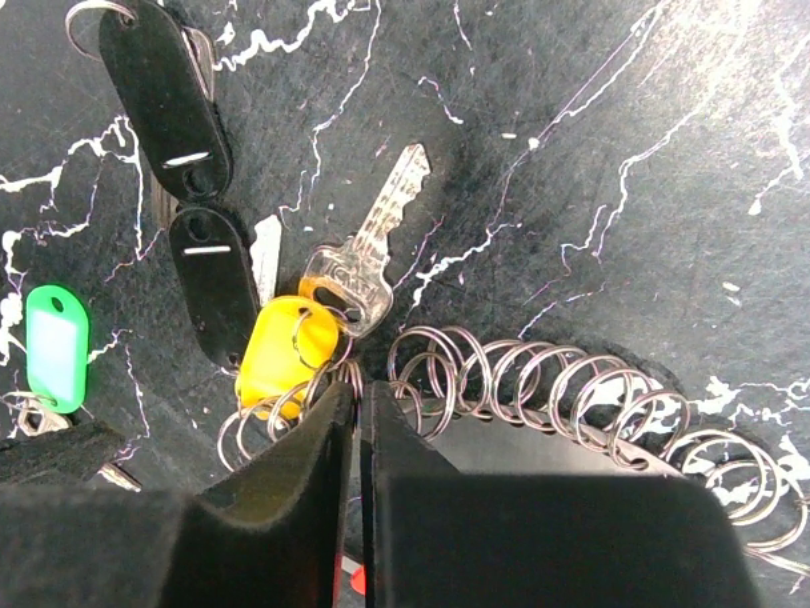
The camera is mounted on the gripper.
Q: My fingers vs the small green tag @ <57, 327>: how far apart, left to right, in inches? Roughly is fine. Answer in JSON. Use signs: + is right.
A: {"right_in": -4}
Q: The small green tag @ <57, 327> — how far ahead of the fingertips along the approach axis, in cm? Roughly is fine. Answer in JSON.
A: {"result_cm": 4}
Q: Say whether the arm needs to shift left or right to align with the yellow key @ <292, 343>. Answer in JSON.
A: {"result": "left"}
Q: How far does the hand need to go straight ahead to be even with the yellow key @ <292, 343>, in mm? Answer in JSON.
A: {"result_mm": 14}
